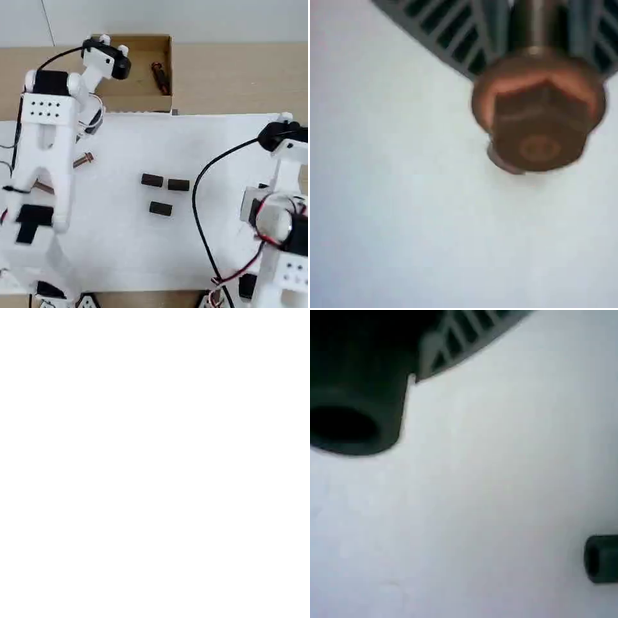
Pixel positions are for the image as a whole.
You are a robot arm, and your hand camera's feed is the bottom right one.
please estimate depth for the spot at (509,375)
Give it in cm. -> Roughly 24.8 cm.
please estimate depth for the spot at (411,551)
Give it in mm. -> About 258 mm from the camera.
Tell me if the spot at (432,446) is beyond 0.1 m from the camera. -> yes
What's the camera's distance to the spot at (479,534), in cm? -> Maybe 25.3 cm.
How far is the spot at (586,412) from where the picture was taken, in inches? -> Roughly 9.5 in.
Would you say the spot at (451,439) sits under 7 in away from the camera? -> no
